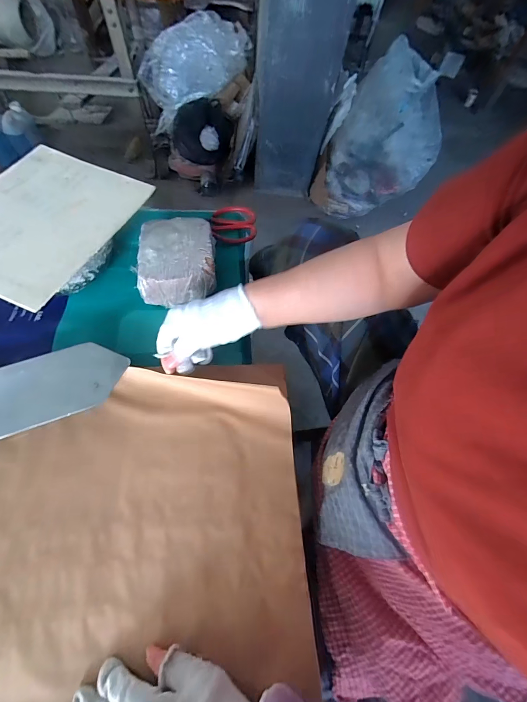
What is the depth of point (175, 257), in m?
0.493
